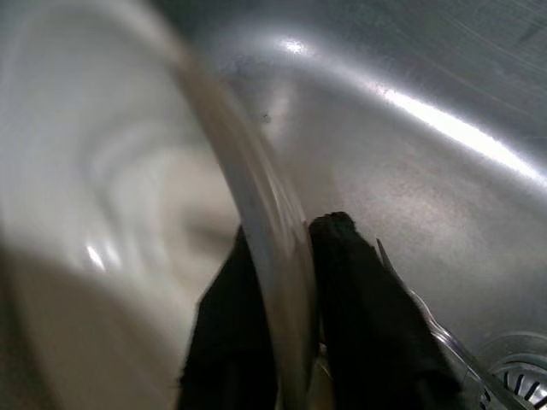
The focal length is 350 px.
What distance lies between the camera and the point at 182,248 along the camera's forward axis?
0.144 meters

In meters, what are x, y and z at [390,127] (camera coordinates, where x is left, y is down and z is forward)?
(-0.092, -0.054, 0.259)

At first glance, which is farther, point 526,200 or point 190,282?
point 526,200

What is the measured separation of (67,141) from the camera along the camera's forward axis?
0.133m

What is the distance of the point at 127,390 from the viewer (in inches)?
5.47

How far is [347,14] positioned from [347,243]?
8.17 inches

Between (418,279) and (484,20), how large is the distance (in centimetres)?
16.3

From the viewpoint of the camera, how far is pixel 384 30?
0.228 metres

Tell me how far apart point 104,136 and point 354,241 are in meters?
0.103

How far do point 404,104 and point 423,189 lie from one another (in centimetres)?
6.5

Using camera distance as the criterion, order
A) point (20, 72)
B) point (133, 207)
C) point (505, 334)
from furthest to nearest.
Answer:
point (505, 334) > point (133, 207) > point (20, 72)

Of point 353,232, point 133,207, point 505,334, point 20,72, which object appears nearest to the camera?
point 353,232

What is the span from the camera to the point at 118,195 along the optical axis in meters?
0.143

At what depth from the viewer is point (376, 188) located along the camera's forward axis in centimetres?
24.3

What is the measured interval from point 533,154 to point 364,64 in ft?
0.445

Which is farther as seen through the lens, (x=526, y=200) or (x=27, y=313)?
(x=526, y=200)

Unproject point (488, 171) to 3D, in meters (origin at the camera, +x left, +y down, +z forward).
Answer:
(-0.162, -0.020, 0.249)

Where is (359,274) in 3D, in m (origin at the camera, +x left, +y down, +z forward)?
(-0.017, 0.015, 0.066)

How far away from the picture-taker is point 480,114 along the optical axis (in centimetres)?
23.8

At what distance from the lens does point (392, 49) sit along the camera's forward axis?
235 mm

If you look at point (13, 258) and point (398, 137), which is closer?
point (13, 258)

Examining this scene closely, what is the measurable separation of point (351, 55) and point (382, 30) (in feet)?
0.087

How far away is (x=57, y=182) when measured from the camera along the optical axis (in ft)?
0.464
